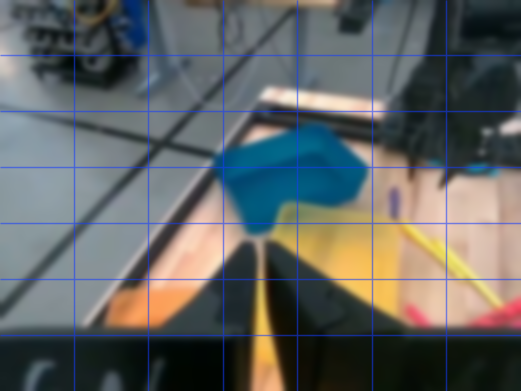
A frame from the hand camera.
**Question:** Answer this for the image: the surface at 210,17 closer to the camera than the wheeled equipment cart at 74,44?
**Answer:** no

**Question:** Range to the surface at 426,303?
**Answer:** Estimated at 0.54 m.

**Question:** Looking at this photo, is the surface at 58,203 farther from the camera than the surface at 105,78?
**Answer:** no

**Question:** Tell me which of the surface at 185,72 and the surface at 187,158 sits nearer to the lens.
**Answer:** Should be the surface at 187,158.

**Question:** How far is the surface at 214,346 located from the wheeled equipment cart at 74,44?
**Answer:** It comes to 3.35 m.

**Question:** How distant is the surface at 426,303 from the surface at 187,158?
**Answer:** roughly 1.89 m

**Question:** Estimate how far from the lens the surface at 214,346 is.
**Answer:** That's 0.03 m.

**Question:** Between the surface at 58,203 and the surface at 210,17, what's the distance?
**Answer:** That's roughly 3.00 m.

